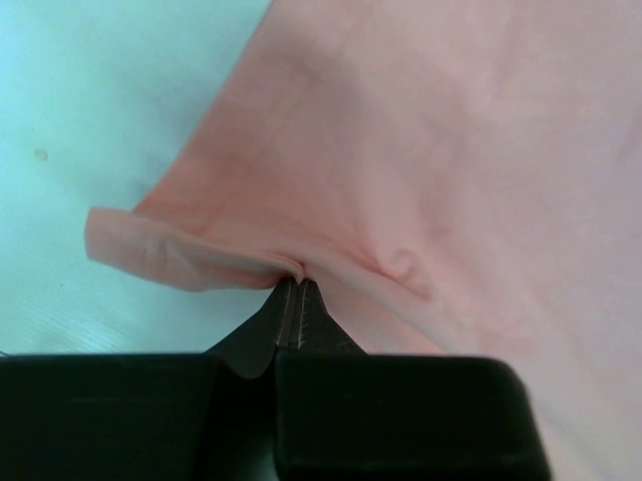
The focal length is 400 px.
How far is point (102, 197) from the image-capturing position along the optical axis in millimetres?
166

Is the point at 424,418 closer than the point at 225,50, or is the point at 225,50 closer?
the point at 424,418

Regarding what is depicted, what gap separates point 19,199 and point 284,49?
0.136 m

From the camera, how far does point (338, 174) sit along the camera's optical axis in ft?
0.426

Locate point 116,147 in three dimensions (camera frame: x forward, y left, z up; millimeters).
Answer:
(154, 78, 38)

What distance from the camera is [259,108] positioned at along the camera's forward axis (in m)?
0.123

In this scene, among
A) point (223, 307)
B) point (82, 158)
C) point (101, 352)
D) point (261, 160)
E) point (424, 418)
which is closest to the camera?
point (424, 418)

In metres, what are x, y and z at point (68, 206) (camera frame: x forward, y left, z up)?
(0.169, 0.106, 0.016)

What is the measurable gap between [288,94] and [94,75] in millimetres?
76

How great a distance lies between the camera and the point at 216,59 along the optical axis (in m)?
0.136

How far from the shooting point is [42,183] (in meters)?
0.164

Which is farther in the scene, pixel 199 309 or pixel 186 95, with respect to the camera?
pixel 199 309

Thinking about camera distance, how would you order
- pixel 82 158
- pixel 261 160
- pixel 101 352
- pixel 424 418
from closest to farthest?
pixel 424 418 → pixel 261 160 → pixel 82 158 → pixel 101 352

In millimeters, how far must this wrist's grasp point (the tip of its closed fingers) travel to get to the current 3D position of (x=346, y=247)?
25

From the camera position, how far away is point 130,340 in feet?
0.687

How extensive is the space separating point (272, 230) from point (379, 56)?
0.066 m

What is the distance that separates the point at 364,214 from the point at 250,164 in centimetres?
4.2

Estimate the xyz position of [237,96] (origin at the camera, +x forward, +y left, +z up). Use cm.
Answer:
(12.8, 2.5, 4.8)

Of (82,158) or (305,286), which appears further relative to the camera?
(82,158)

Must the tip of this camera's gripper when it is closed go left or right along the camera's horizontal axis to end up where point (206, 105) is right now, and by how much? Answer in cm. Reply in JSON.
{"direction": "left", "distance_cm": 3.4}

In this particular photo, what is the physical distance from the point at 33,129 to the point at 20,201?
0.036m

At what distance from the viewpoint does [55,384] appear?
0.032m

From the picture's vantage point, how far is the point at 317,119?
0.122m

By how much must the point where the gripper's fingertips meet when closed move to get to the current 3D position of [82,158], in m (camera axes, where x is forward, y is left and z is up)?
(0.008, 0.088, 0.051)

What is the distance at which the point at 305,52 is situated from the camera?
11.3 cm

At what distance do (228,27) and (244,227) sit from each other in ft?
0.222

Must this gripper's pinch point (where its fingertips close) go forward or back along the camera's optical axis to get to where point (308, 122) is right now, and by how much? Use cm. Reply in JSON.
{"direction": "back", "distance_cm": 2.6}
